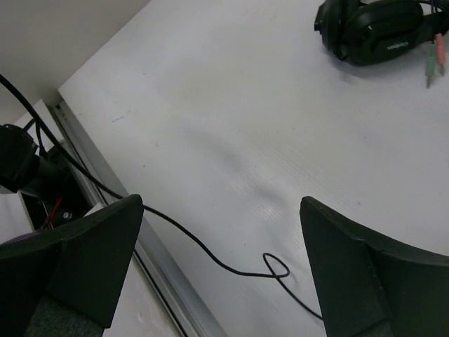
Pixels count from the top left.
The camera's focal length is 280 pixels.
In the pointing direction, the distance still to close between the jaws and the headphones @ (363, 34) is 239 millimeters.
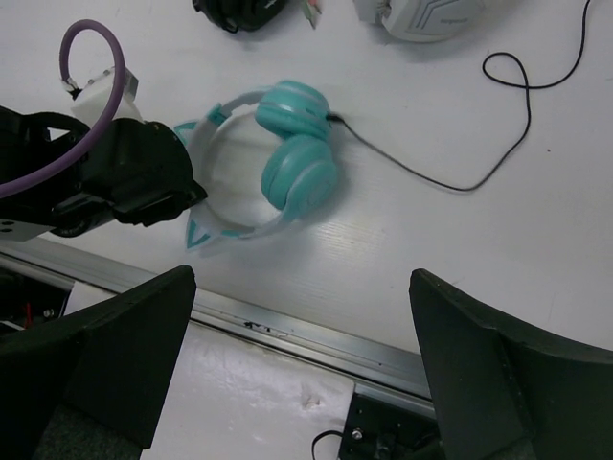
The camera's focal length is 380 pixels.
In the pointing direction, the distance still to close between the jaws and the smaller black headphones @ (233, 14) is 418 millimeters.
